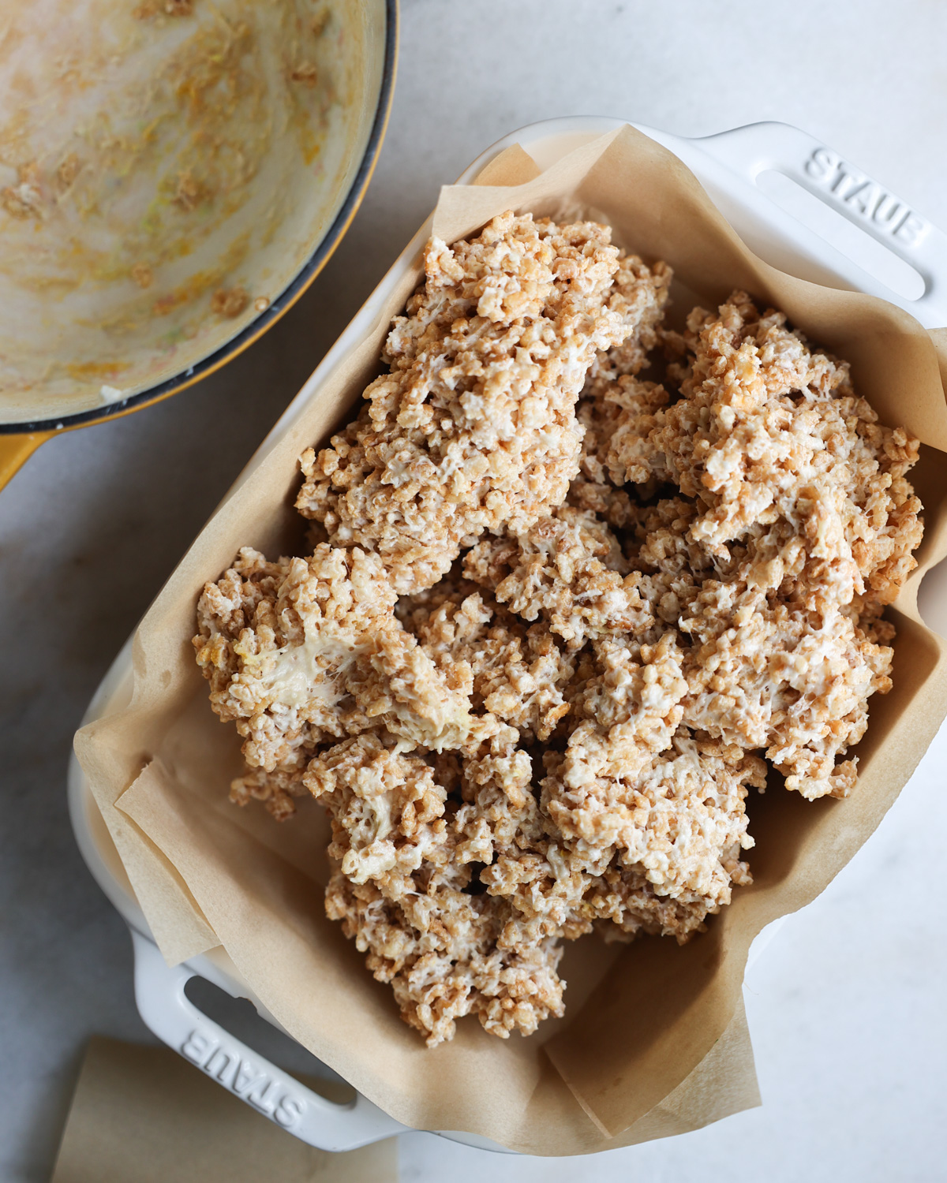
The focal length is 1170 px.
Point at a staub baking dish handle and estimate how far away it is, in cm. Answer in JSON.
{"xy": [248, 1064], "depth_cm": 42.9}
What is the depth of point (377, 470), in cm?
39.2
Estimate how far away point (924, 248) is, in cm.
40.5
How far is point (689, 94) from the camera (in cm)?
48.8
